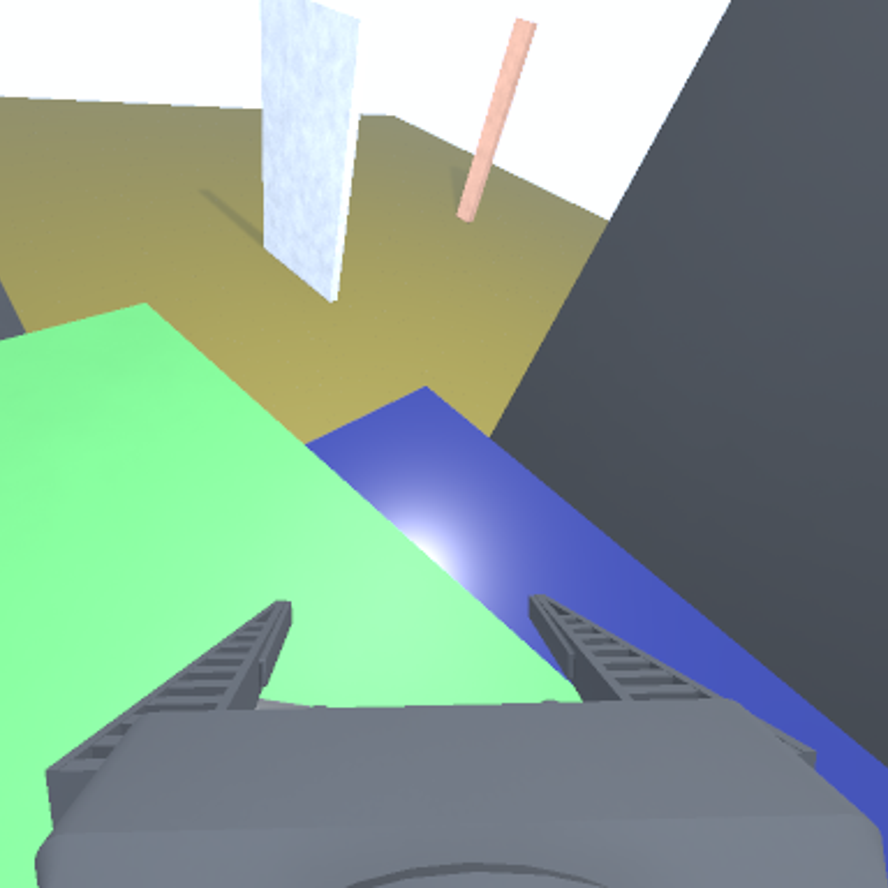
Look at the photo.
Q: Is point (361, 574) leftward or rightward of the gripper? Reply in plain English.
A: To center on point (361, 574), the arm must translate left.
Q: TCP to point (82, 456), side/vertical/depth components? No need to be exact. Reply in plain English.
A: The three-part move needed to put the fingertips on point (82, 456) is 211 mm to the left, 23 mm up and 157 mm forward.
